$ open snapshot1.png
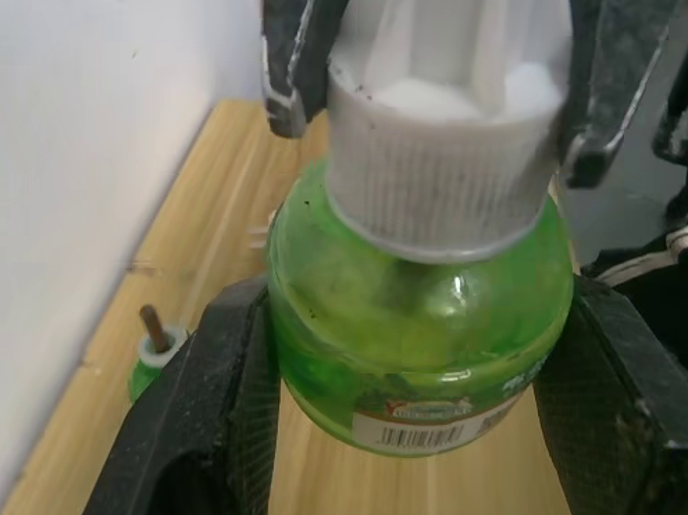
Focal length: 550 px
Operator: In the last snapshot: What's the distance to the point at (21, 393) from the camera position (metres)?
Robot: 0.257 m
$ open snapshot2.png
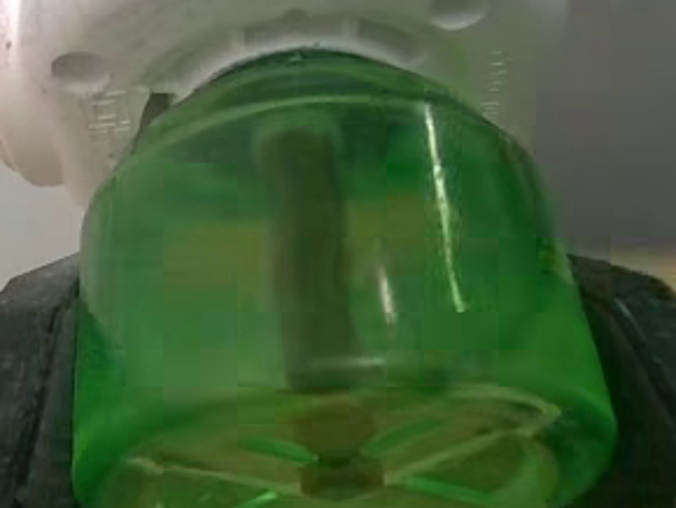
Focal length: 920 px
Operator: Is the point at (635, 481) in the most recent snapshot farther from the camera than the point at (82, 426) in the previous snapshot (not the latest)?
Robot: no
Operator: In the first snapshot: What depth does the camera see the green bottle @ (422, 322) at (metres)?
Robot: 0.063 m
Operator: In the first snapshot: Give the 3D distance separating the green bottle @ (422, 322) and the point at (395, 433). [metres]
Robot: 0.019 m
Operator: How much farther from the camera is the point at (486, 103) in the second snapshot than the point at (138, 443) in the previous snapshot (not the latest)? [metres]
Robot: 0.025 m
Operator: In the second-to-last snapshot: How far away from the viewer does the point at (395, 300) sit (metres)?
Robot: 0.063 m
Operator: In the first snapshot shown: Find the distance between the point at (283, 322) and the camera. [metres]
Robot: 0.074 m
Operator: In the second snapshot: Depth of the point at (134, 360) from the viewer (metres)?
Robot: 0.064 m
